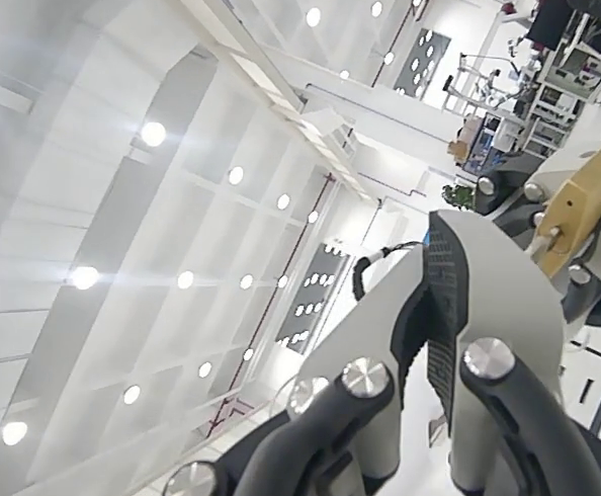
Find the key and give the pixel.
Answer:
(546,237)

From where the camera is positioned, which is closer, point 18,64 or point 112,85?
point 18,64

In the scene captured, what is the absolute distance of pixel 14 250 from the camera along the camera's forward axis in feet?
13.18

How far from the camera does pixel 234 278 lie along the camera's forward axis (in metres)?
6.70

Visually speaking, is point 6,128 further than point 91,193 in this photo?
No

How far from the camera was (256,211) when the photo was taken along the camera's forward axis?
660.0 cm

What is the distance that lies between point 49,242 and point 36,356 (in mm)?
1109

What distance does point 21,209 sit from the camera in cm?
392.5

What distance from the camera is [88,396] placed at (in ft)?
17.40

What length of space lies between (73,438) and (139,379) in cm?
86.1

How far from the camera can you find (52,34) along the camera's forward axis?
12.141ft

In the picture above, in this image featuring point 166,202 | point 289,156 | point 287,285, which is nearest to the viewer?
point 166,202

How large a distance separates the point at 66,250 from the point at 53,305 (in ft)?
1.70

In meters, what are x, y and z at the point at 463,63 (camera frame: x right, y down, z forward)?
(2.387, -2.710, 6.658)

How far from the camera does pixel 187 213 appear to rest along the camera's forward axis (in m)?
5.48

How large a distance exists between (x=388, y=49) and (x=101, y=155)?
462.9cm

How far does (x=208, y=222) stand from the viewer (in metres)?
5.92

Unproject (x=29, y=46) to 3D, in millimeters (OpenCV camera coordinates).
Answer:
(-1829, -1386, 3613)
